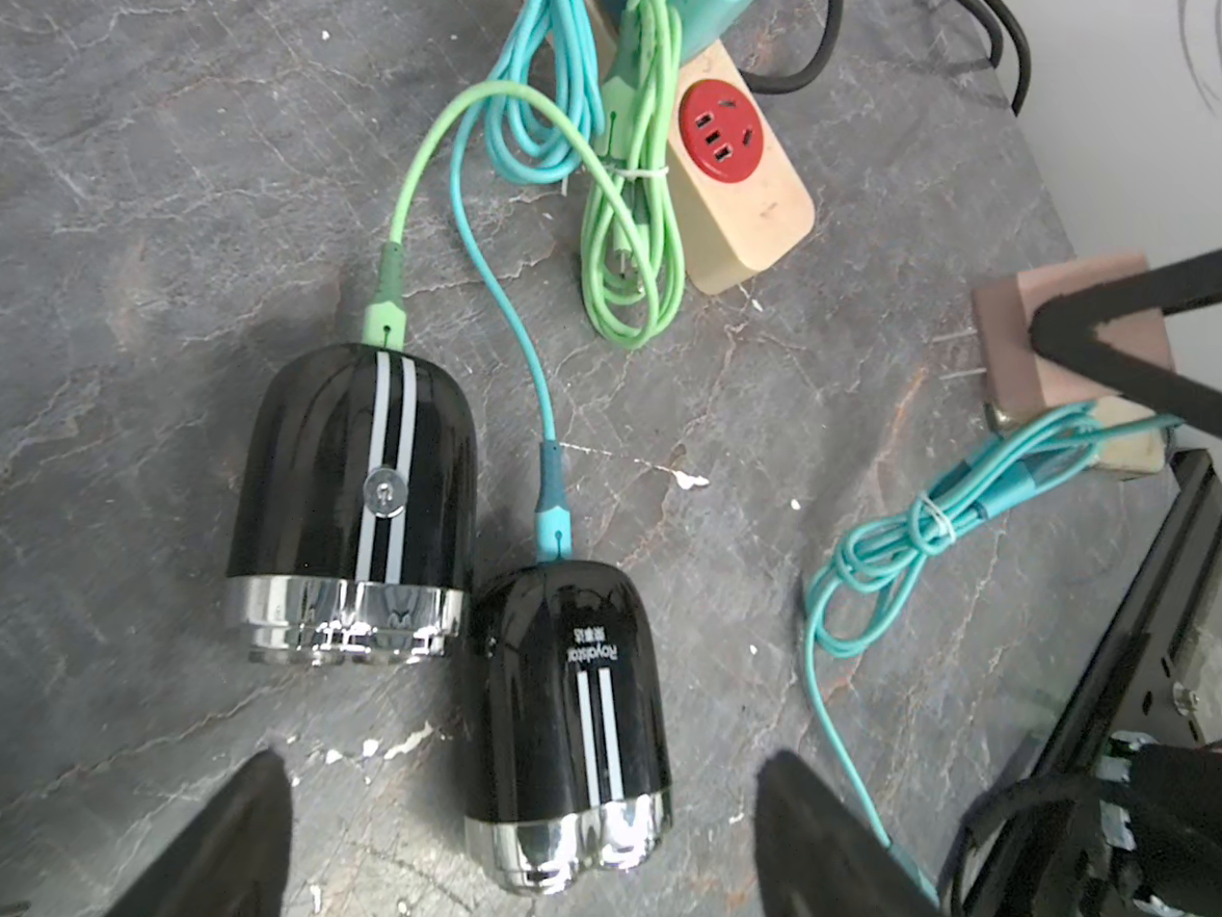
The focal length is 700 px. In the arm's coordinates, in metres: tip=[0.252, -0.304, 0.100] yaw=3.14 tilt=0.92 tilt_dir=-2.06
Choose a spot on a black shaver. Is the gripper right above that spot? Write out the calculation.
Black shaver: at (350, 550)
Where the gripper would land: (327, 705)
Offset right in the picture ≈ -0.008 m, ignoring height (the point only appears right of the landing spot because of the viewpoint)
Offset up in the picture ≈ 0.032 m
Picture right, in the arm's axes = (cos(yaw), sin(yaw)) = (cos(3.14), sin(3.14)) = (-1.000, 0.002)
Picture up, in the arm's axes = (-sin(yaw), cos(yaw)) = (-0.002, -1.000)
Move = offset right × picture right + offset up × picture up = -0.008 × (-1.000, 0.002) + 0.032 × (-0.002, -1.000) = (0.008, -0.032) m
New position = tip + move = (0.252, -0.304) + (0.008, -0.032) = (0.260, -0.336) m
Distance to move = √(0.008² + (-0.032)²) = 0.033 m
Lined up (within 0.02 m)? 0.033 ≥ 0.02, so no
